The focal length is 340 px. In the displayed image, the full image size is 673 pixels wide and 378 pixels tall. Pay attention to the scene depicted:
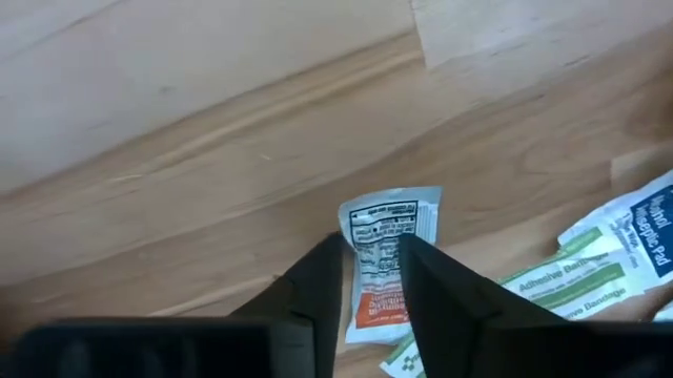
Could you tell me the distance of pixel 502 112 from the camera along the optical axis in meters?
0.082

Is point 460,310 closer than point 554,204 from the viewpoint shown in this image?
Yes

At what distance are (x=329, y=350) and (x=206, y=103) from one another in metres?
0.065

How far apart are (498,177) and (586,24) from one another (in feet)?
0.126

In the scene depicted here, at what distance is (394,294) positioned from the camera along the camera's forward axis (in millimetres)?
106

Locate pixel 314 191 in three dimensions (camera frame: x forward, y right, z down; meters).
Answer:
(0.090, -0.006, 0.000)

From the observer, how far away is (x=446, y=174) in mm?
89

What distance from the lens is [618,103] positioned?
0.082m

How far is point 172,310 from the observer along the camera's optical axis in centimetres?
10.7

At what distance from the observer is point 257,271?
101 mm

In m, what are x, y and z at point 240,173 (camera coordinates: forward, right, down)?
(0.087, -0.025, -0.005)

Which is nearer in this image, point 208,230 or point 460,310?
point 460,310

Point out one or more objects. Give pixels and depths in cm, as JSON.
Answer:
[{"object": "small white-and-orange packet", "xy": [384, 264], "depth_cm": 10.1}]

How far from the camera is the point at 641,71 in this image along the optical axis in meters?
0.079

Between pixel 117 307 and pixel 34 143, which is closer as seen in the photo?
pixel 34 143

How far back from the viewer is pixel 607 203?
9.3 centimetres

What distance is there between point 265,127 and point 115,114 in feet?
0.116

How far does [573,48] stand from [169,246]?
11.4 centimetres
